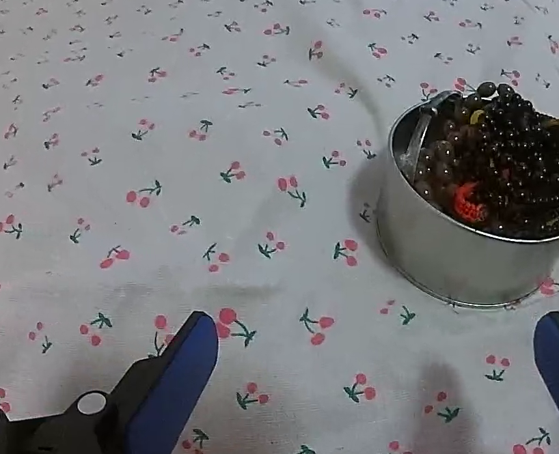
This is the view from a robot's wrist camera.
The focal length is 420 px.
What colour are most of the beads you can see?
Black or very dark
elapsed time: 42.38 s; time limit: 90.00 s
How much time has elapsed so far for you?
42.38 s have elapsed so far.
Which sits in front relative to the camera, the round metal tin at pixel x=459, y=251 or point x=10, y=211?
round metal tin at pixel x=459, y=251
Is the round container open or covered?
It is open at the top, with its contents showing.
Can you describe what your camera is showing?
A round metal container full of dark beads sits on a white cloth printed with red cherries, with parts of my gripper at the lower edges of the view.
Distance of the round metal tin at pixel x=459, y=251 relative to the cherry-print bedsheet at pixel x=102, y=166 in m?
0.176
